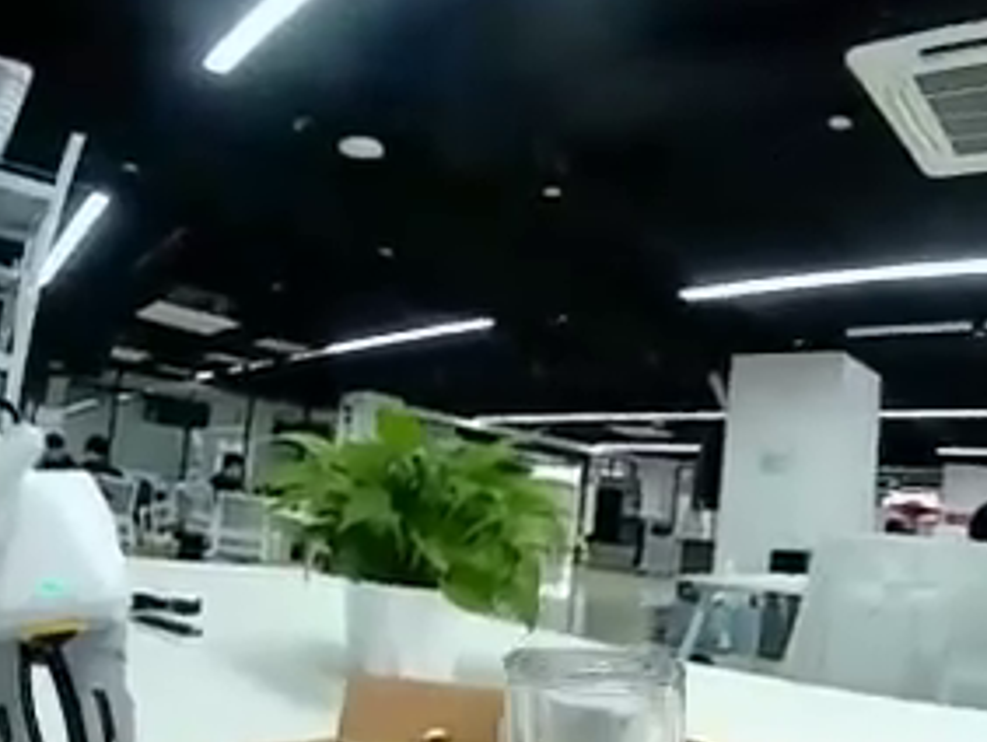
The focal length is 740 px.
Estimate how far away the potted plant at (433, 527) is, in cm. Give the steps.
Real size: about 25.9 cm
Opposite edges: (334, 571), (536, 483)
Size in the image = sqrt((536 - 334)^2 + (571 - 483)^2) = 220 px
Depth = focal length * real size / size in the image = 740 * 25.9 / 220 = 87.1 cm
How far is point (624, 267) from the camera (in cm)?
426.1
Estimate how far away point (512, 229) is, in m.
3.96
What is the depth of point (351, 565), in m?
0.82
